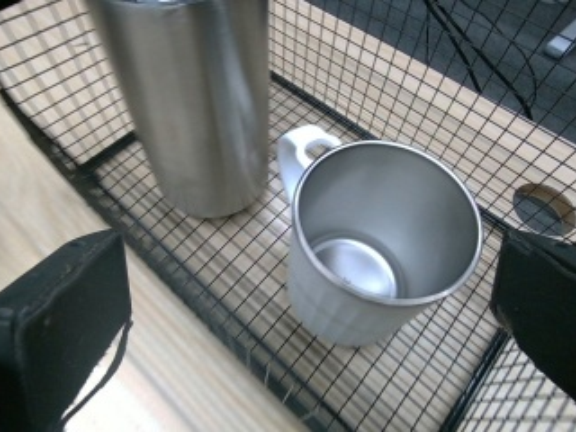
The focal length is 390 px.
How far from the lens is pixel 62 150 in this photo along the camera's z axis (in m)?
0.318

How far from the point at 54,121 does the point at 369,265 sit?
0.991 ft

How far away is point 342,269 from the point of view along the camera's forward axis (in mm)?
260

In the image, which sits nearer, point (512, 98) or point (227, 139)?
point (227, 139)

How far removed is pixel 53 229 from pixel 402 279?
0.257 m

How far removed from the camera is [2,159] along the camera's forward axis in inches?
12.68

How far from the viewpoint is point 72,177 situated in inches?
11.90

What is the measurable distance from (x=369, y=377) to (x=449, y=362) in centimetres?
5.3

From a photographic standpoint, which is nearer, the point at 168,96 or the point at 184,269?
the point at 168,96

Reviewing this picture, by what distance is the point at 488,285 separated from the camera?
0.928 feet

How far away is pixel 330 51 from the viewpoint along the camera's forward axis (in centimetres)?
40.9

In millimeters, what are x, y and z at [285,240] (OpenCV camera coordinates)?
(-2, 18, 294)

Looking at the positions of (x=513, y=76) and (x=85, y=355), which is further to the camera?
(x=513, y=76)

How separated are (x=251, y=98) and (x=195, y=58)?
0.043 metres

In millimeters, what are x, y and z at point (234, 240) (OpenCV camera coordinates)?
(-40, 18, 292)

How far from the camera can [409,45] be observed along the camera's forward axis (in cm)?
139.8

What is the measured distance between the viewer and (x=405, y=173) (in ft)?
0.701

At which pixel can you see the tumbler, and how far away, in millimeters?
(191, 99), 190 millimeters

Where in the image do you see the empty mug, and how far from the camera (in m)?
(380, 243), 0.258 m
